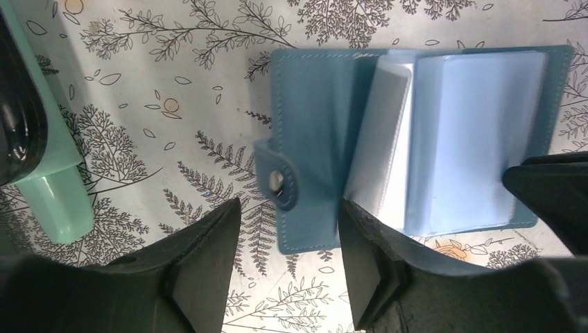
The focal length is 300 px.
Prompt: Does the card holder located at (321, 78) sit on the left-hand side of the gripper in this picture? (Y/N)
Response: N

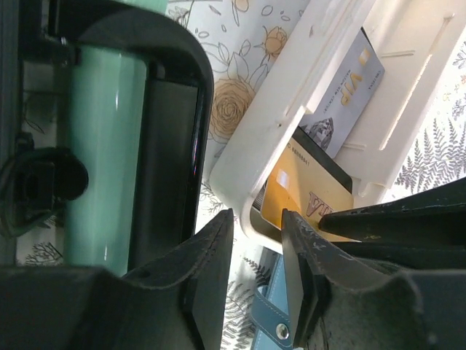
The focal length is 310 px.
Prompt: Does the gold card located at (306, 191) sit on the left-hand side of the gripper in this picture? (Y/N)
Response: N

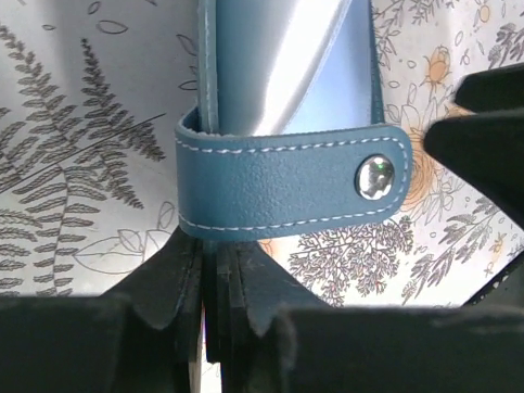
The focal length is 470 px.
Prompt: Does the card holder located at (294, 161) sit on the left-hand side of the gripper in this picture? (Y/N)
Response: N

